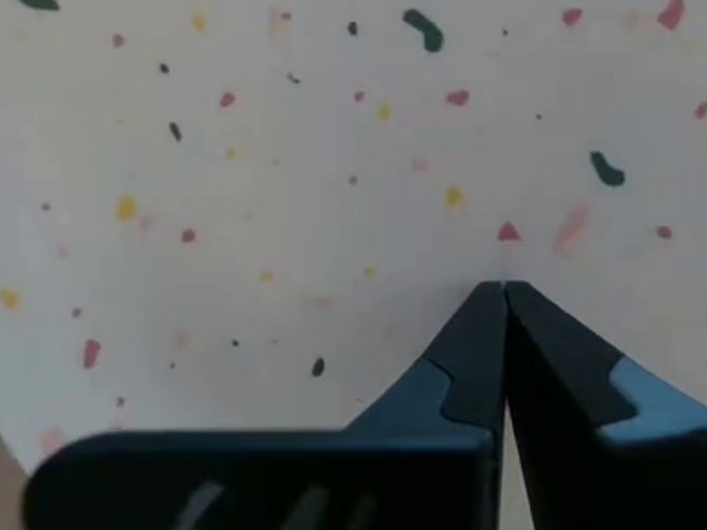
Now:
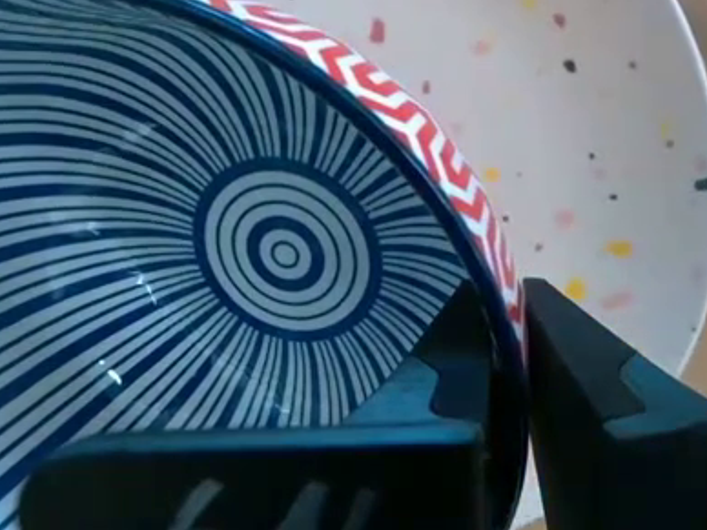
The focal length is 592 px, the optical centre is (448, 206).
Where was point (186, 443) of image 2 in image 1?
on the gripper
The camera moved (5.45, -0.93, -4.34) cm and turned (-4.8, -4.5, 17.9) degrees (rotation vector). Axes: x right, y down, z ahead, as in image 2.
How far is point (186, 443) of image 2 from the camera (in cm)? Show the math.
In image 1: it moves with the camera, so can't triangulate
Estimated depth ≈ 3.5 cm
